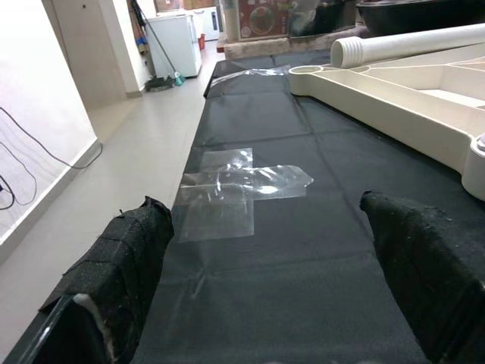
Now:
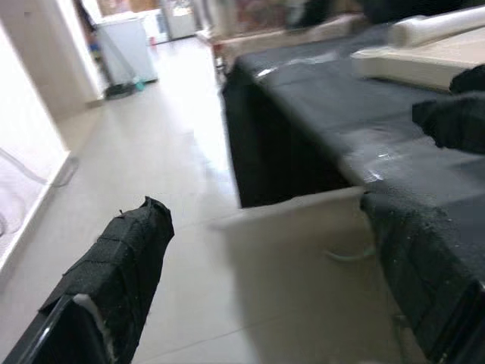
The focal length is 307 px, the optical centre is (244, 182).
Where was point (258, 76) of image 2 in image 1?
[210, 84]
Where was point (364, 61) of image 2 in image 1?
[295, 77]
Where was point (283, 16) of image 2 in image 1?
[287, 23]
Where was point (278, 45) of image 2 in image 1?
[282, 52]
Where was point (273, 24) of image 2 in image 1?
[277, 31]
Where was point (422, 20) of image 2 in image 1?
[362, 38]
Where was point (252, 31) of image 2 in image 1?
[255, 36]
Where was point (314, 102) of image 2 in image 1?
[218, 118]
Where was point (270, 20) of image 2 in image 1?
[276, 26]
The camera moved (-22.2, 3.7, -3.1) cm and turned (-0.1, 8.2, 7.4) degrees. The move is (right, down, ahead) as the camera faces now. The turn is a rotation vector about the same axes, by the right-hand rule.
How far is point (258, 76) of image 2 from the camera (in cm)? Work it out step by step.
Same point in image 1: (210, 84)
Lens distortion: small
Corrected for the turn = (210, 84) rotated by (0.1, -8.2, -7.4) degrees = (152, 89)
Disparity in x = 152 - 258 = -106 px
Pixels from centre = 152 - 244 = -92 px
Depth = (focal length * move right - pixels from centre * move ahead) / disparity = (307 * (-22.2) - (-92) * (-3.1)) / (-106) = (-6815.4 - 285.2) / (-106) = -7100.6 / (-106) = 67.0 cm
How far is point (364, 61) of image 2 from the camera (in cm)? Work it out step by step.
Same point in image 1: (295, 77)
Lens distortion: small
Corrected for the turn = (295, 77) rotated by (0.1, -8.2, -7.4) degrees = (237, 75)
Disparity in x = 237 - 364 = -127 px
Pixels from centre = 237 - 244 = -7 px
Depth = (focal length * move right - pixels from centre * move ahead) / disparity = (307 * (-22.2) - (-7) * (-3.1)) / (-127) = (-6815.4 - 21.7) / (-127) = -6837.1 / (-127) = 53.8 cm
